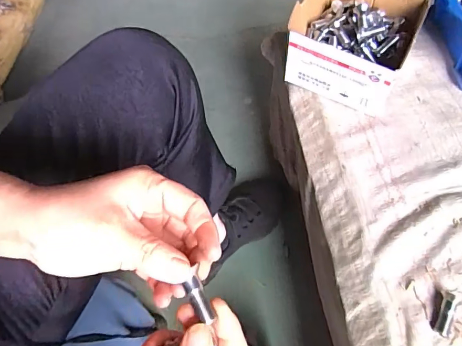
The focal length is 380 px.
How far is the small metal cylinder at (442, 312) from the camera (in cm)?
32.8
